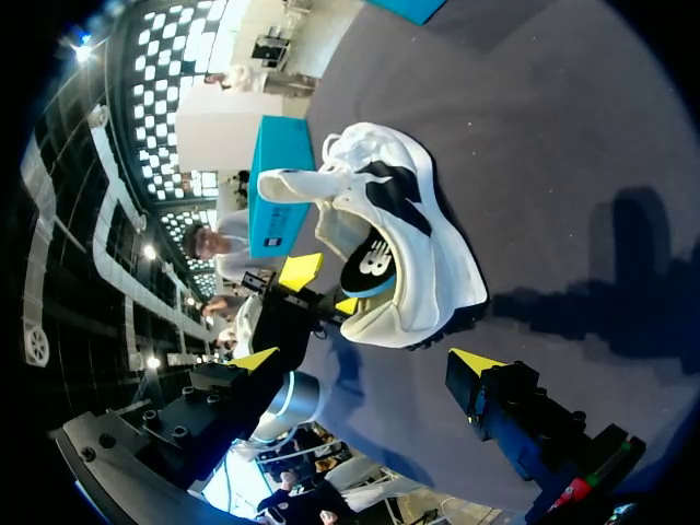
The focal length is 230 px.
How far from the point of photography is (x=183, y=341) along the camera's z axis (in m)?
5.243

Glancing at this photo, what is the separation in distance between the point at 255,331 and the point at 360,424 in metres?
0.359

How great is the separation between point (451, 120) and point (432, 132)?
0.029 meters

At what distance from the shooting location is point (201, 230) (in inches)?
37.72

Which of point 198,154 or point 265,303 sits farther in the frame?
point 198,154

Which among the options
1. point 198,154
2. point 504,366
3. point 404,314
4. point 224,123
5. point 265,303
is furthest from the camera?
point 198,154

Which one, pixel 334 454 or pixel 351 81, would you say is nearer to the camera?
pixel 351 81

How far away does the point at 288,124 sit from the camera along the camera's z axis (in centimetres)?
54.6

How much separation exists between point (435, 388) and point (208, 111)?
582.8 cm

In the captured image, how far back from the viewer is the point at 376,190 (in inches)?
7.55

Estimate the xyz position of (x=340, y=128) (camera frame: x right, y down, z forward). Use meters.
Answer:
(-0.049, -0.281, 0.398)

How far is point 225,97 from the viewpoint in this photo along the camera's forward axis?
126.35 inches

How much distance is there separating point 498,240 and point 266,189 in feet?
0.703

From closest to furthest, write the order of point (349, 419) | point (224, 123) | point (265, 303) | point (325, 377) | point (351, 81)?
point (265, 303), point (351, 81), point (349, 419), point (325, 377), point (224, 123)

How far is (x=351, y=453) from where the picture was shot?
256.7 centimetres

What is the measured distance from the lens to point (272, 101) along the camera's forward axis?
155.59 inches

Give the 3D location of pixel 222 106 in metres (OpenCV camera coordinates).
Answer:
(-3.115, -3.542, 3.346)

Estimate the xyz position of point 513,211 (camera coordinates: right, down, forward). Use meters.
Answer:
(0.123, -0.047, 0.158)

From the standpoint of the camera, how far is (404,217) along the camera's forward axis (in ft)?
0.610

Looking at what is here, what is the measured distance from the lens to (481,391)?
69mm

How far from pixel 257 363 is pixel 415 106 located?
304 mm

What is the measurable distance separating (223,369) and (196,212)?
7439 millimetres
